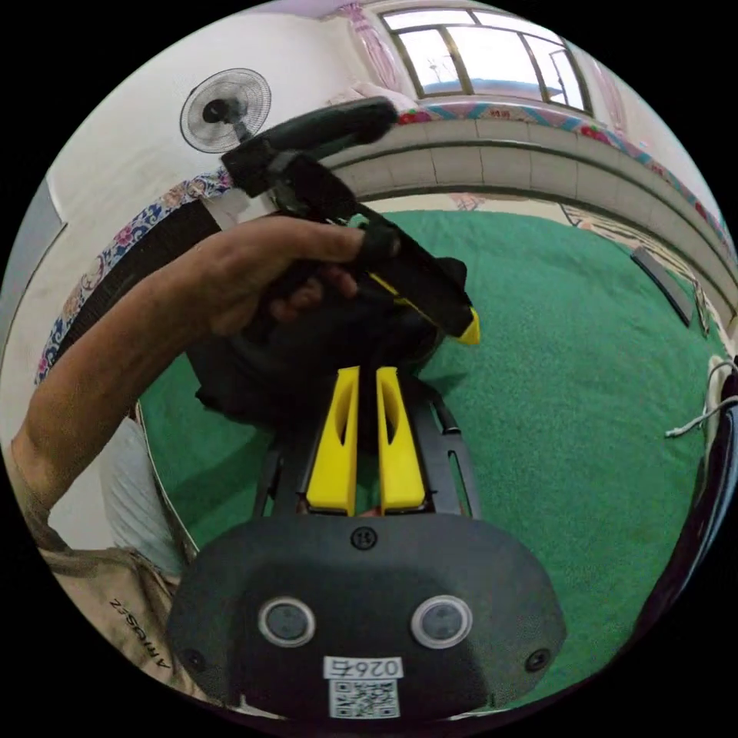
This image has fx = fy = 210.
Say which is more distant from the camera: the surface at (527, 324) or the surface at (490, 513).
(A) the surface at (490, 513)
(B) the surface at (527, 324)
B

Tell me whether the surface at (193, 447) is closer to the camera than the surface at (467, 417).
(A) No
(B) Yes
A

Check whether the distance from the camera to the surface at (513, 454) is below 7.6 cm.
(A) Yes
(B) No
B

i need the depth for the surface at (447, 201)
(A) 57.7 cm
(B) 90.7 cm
A

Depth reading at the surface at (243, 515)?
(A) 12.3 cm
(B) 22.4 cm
B

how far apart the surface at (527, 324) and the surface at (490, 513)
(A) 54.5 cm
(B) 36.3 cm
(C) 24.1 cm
C

